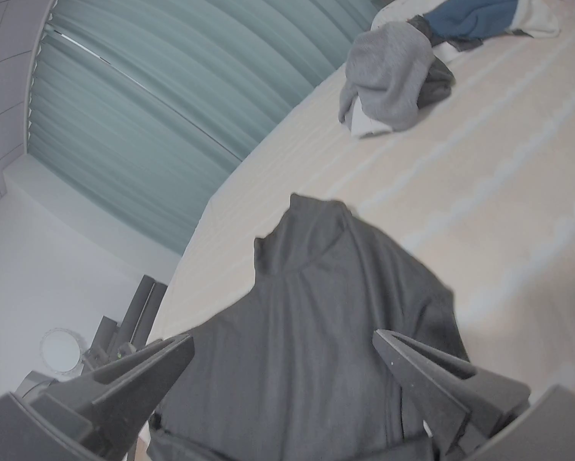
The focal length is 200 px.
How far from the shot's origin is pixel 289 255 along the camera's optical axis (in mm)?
287

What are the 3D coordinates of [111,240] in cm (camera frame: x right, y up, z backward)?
(-205.0, -9.7, -180.3)

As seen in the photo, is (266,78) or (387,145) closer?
(387,145)

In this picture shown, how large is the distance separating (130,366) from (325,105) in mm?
783

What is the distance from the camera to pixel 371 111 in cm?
25.2

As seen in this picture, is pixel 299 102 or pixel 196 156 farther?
pixel 196 156

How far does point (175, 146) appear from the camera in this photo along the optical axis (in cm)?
143.0

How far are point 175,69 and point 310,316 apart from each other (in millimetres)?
1679

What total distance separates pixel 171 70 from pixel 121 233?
1906 millimetres

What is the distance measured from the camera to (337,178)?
31.6 cm

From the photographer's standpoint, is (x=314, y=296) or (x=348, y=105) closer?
(x=314, y=296)

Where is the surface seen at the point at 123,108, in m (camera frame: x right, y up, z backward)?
(-1.322, 1.011, -1.150)

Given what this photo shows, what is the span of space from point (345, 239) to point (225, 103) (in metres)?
1.448

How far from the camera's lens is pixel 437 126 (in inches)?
8.01

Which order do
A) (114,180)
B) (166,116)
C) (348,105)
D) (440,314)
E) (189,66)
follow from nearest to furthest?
1. (440,314)
2. (348,105)
3. (189,66)
4. (166,116)
5. (114,180)

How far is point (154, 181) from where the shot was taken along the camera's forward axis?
5.416 ft

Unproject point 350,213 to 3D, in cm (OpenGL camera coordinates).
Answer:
(7.1, 1.9, -21.7)

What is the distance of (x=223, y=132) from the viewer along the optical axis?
53.95 inches

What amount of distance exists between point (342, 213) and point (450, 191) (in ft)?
0.390

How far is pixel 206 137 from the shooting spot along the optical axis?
1.392 metres

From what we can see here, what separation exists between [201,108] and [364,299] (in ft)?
5.237

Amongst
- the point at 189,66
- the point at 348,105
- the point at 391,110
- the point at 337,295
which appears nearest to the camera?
the point at 337,295

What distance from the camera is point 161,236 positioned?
7.171 feet
